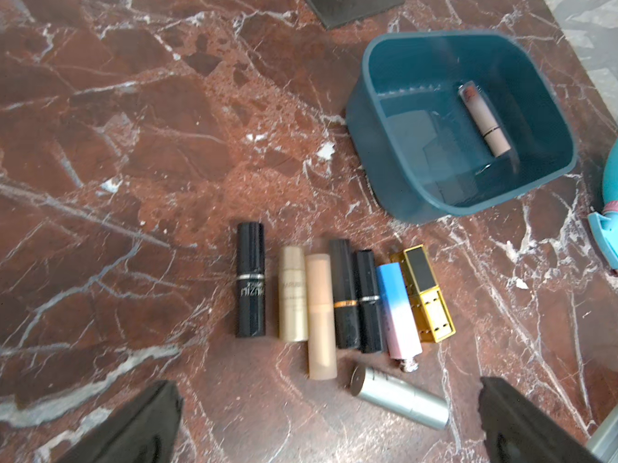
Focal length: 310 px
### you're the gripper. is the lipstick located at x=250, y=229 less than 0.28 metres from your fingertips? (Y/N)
Y

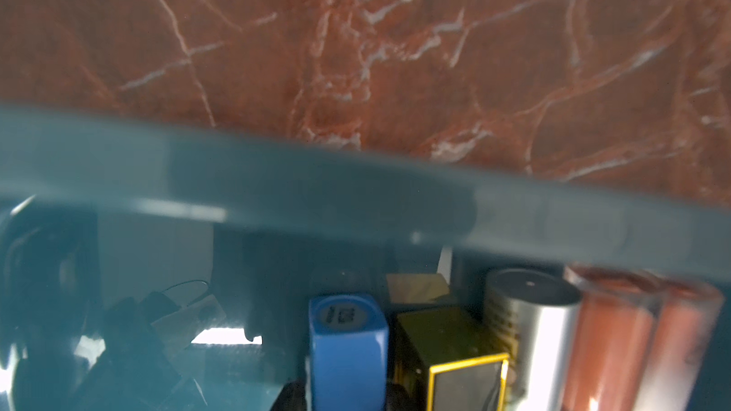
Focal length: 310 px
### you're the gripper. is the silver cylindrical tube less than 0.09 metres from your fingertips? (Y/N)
Y

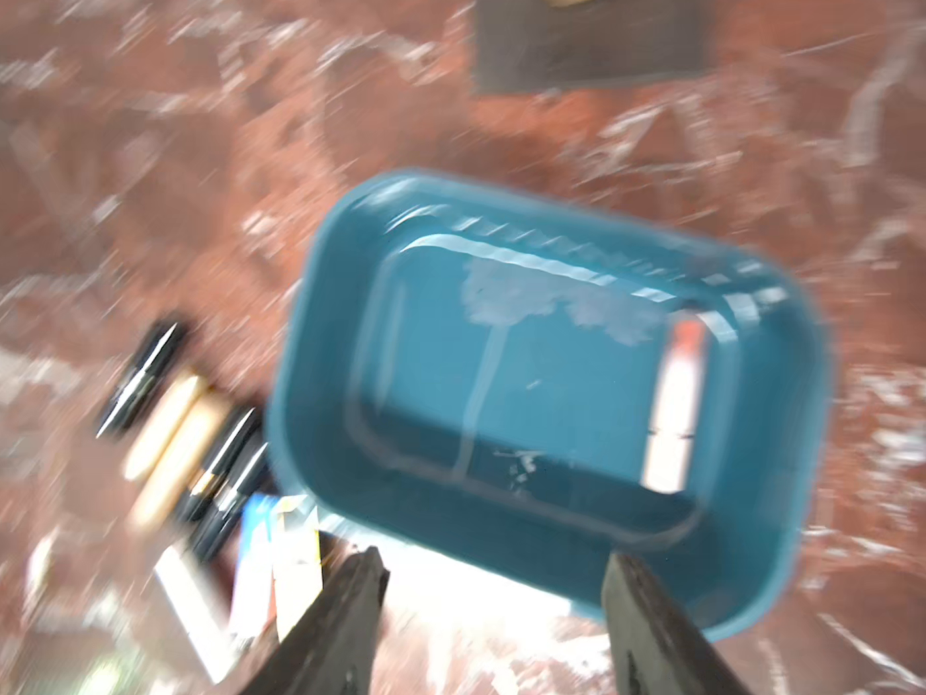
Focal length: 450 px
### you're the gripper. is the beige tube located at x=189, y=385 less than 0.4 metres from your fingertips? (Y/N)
Y

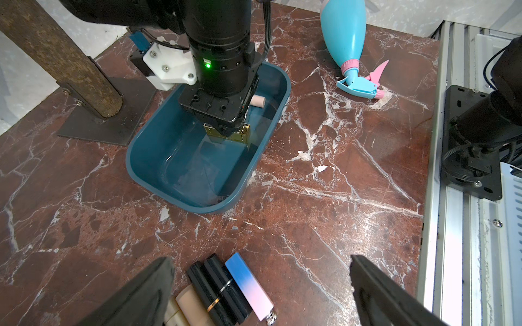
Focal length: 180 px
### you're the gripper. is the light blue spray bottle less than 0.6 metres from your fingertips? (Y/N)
Y

